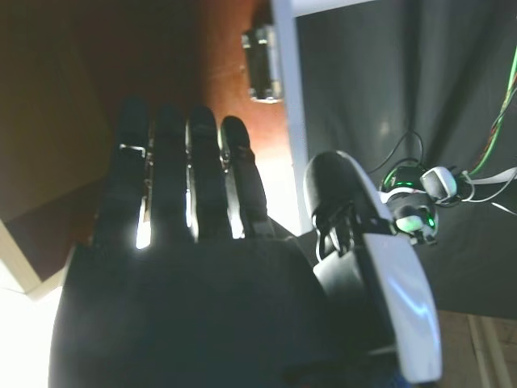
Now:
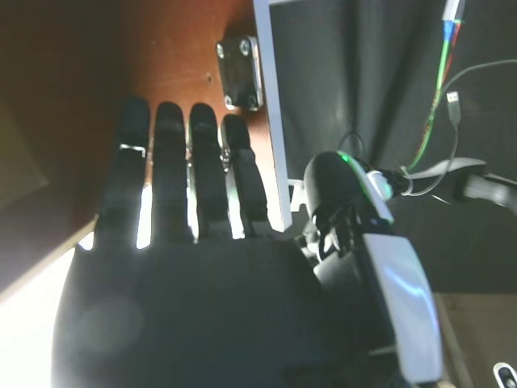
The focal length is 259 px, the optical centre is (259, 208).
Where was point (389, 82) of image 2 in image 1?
[452, 83]
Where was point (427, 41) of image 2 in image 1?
[497, 40]
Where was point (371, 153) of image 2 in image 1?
[428, 158]
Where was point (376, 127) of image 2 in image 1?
[434, 130]
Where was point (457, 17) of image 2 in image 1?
out of view
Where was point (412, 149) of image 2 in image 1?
[474, 155]
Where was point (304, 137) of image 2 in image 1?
[357, 139]
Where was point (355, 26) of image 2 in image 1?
[418, 25]
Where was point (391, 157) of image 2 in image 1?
[449, 163]
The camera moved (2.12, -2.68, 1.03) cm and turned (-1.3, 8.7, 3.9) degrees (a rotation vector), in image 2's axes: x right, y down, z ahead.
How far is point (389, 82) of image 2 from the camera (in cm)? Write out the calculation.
In image 1: (452, 83)
Lens distortion: too large to triangulate
Depth by eye ≈ 75.2 cm
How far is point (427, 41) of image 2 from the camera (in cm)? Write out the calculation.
In image 1: (497, 40)
Lens distortion: too large to triangulate
Depth by eye ≈ 68.1 cm
